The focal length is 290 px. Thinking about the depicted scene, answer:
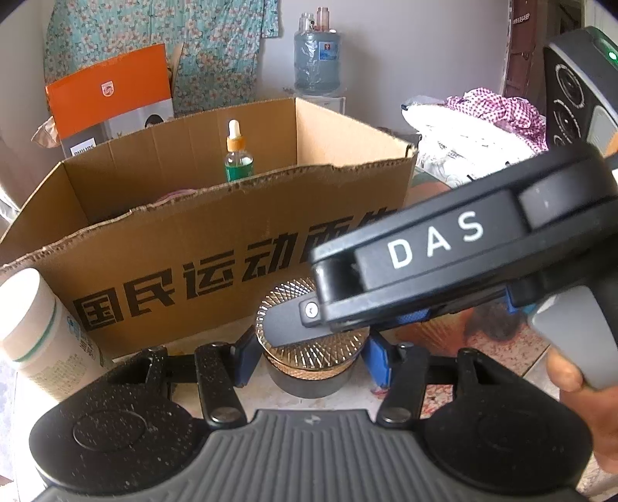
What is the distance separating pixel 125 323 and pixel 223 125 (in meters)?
0.259

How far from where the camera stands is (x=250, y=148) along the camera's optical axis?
13.77 inches

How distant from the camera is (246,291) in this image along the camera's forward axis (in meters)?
0.200

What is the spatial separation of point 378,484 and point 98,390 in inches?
2.89

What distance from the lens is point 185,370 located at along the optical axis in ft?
0.295

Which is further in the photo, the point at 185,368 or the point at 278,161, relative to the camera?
the point at 278,161

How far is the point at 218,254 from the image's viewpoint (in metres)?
0.168

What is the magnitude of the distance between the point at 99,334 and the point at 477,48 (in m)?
2.948

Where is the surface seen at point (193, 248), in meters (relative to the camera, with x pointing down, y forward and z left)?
(-0.009, 0.157, 0.068)

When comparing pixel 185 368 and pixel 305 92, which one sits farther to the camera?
pixel 305 92

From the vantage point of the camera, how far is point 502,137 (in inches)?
15.68

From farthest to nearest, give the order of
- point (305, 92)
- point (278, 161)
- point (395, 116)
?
point (395, 116)
point (305, 92)
point (278, 161)

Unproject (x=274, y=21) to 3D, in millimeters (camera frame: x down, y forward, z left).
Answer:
(-1393, 1209, 212)

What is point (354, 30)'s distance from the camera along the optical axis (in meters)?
1.384

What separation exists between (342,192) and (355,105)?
1.920 meters

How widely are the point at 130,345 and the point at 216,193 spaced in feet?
0.454

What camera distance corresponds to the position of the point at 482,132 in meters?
0.435

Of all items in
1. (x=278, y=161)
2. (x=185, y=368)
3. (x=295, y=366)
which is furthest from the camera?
(x=278, y=161)

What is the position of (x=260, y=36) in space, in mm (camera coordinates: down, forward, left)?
(-1299, 1249, 290)

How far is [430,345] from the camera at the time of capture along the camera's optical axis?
19.9 cm

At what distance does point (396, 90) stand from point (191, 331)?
2.176 metres

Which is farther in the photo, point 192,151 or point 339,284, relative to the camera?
point 192,151

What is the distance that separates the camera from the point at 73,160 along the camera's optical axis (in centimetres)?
24.3
